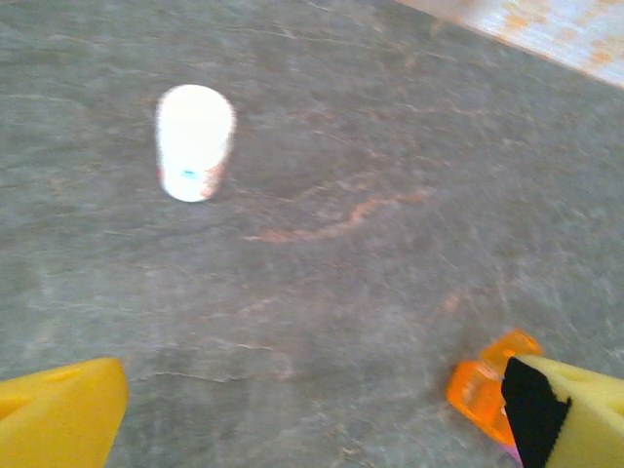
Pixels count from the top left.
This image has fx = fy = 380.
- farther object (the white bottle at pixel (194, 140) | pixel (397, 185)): pixel (397, 185)
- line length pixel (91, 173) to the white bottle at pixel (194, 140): 11 cm
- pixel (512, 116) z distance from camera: 44 cm
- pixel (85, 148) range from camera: 27 cm
